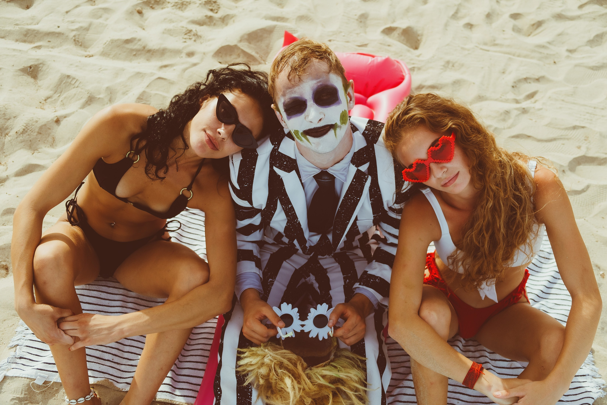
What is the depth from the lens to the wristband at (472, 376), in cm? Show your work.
Edge pixels: (479, 363), (467, 386)
Actual size across the view ≈ 5.9 cm
Size in pixels = √((479 - 467)² + (386 - 363)²) = 26 px
Focal length ≈ 640 px
Depth = focal length · actual size / size in pixels = 640 · 5.9 / 26 = 145.2 cm
